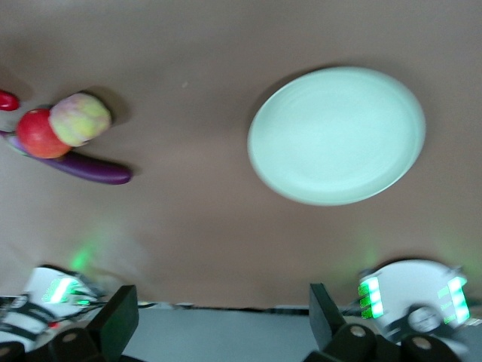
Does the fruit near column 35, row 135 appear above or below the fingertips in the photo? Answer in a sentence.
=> The fruit near column 35, row 135 appears above the fingertips in the photo.
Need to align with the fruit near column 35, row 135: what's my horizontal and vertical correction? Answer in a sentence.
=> 30 cm to the left and 10 cm up should do it.
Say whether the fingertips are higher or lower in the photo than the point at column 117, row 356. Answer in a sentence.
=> The fingertips are higher in the photo.
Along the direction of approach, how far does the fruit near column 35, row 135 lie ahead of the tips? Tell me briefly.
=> Approximately 28 cm.
